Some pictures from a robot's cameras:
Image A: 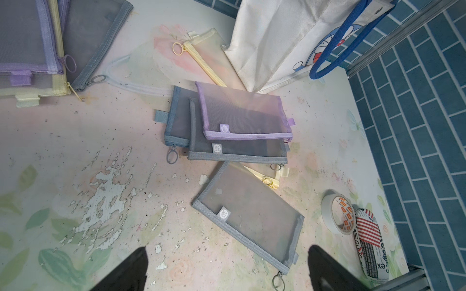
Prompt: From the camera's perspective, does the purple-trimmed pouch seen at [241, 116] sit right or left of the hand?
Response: right

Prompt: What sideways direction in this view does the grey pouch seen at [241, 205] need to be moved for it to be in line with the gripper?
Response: left

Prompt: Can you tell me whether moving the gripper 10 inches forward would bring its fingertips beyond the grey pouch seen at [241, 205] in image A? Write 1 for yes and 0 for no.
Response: 1

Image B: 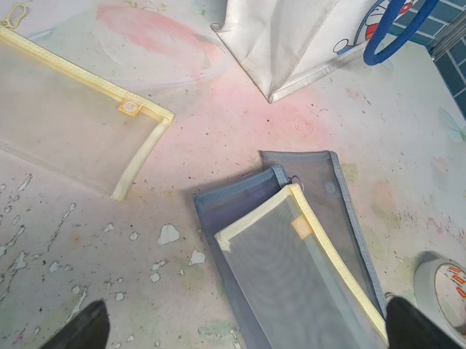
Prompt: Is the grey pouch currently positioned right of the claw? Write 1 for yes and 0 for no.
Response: 1

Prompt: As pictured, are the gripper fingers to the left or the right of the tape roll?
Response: left

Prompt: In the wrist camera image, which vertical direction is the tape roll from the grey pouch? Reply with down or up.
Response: down

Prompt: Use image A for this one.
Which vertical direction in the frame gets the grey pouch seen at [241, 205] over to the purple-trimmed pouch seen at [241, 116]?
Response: up

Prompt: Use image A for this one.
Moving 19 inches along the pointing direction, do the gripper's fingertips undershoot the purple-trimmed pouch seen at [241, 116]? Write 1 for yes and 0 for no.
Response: 0

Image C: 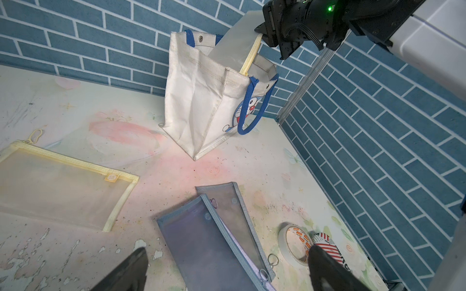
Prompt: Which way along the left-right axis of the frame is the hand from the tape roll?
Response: left

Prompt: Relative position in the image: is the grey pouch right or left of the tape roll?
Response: left

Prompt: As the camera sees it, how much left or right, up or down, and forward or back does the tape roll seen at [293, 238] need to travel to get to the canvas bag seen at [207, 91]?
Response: left by 8.6 inches, up by 13.4 inches, back by 2.3 inches

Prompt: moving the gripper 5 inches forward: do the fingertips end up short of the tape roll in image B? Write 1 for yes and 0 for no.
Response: 1

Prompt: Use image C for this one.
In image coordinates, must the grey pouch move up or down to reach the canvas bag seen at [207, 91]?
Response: up

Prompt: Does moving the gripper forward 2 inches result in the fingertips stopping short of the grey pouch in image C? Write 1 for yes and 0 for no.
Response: 1

